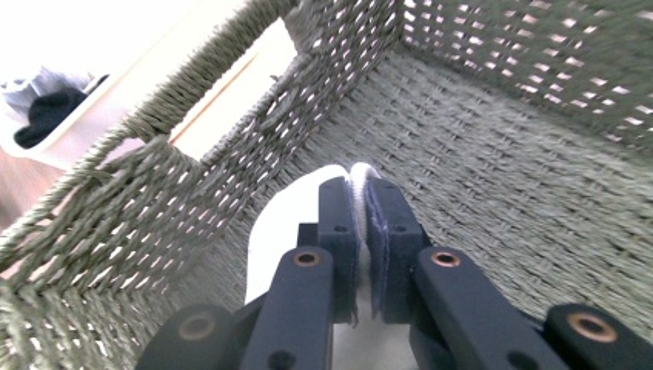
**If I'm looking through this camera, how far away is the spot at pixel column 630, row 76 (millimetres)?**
~161 millimetres

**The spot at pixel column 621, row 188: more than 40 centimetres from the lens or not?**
no

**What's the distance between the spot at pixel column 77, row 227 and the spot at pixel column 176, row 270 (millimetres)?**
~79 millimetres

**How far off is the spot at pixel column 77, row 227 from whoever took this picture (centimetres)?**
~14.1 centimetres

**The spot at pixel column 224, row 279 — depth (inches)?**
~8.5 inches

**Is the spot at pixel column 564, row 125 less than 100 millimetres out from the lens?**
no

